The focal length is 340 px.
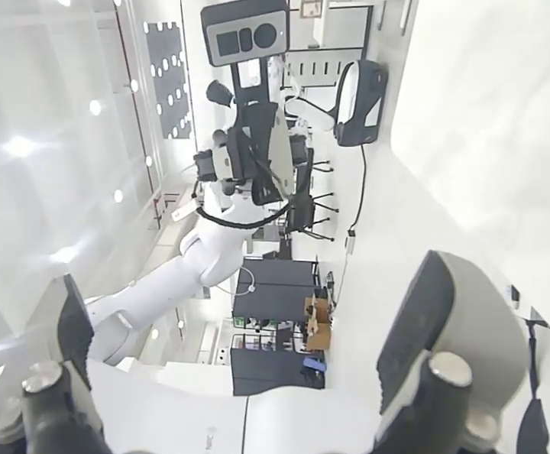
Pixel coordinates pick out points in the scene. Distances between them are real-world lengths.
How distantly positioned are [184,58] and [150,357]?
6049mm

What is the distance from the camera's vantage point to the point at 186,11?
21.995ft

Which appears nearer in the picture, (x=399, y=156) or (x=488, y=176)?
(x=488, y=176)

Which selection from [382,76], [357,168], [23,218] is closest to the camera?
[382,76]

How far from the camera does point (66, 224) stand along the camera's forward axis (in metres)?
5.379

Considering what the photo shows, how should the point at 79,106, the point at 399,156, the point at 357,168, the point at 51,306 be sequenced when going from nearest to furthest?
the point at 51,306, the point at 399,156, the point at 357,168, the point at 79,106

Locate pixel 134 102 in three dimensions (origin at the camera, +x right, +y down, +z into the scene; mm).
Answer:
(-3003, -2615, 7079)

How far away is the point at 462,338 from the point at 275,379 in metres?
5.764

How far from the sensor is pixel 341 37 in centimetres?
346.8

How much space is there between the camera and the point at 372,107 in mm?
2881

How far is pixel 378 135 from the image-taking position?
10.154 feet

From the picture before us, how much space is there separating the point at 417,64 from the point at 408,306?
620 millimetres

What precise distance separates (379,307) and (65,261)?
503.8cm

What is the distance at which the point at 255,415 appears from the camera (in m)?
0.419

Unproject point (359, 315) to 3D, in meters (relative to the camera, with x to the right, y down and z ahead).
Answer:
(0.807, 0.885, 3.402)

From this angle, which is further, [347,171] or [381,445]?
[347,171]

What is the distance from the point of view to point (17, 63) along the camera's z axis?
15.438ft

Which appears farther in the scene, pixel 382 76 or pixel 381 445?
pixel 382 76

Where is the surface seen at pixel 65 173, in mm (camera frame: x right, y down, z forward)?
(-3528, -888, 5392)

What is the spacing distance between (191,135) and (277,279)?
3892 mm

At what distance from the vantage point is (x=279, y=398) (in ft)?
1.443

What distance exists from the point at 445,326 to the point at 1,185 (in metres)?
5.852

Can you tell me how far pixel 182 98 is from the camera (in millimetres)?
7068
